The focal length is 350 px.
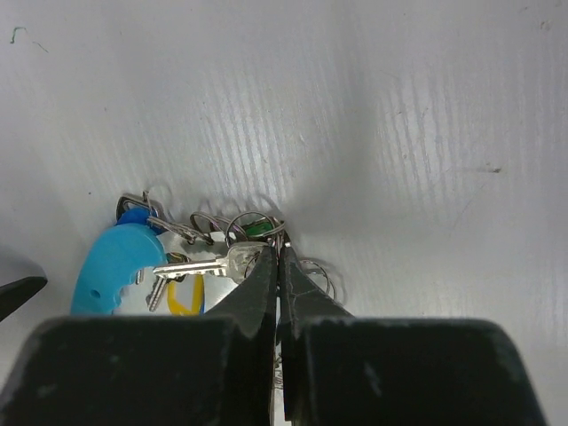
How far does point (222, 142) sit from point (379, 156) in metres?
0.067

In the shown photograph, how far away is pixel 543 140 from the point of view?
0.420 ft

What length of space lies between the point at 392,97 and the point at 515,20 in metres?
0.045

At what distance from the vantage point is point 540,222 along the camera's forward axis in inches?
5.51

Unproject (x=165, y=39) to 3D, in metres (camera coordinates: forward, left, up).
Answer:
(0.138, 0.048, 0.070)

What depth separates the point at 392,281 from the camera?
163 mm

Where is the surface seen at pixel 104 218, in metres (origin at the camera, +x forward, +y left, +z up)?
(0.179, 0.093, -0.002)

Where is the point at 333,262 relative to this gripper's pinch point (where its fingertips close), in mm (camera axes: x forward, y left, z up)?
(15, -25, -6)

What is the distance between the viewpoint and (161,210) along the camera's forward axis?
0.171 meters

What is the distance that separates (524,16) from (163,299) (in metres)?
0.202

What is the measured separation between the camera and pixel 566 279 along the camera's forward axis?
5.80 inches

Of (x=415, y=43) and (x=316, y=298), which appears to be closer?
(x=316, y=298)

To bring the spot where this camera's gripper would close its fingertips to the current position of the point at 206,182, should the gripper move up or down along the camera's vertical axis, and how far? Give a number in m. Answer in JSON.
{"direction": "up", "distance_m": 0.032}

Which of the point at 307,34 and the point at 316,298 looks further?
the point at 307,34

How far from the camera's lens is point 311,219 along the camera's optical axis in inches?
6.23

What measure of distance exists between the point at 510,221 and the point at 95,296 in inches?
8.31

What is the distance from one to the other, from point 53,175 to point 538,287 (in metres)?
0.236

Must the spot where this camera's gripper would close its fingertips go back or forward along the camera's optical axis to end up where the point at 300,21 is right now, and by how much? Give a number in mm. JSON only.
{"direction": "back", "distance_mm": 22}

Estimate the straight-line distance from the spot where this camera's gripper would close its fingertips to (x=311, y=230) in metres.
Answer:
0.021

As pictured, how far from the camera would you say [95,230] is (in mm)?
183

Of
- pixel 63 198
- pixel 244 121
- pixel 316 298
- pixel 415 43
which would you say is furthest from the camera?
pixel 63 198

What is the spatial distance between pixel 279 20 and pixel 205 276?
12.0 cm

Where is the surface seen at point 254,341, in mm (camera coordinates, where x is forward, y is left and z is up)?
(44, 4, -16)

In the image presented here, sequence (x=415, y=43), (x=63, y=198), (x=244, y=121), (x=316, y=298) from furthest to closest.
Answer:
(x=63, y=198)
(x=244, y=121)
(x=415, y=43)
(x=316, y=298)

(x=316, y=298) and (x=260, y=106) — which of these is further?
(x=260, y=106)

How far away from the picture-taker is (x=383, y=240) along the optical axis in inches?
6.13

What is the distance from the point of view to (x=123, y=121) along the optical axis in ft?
0.511
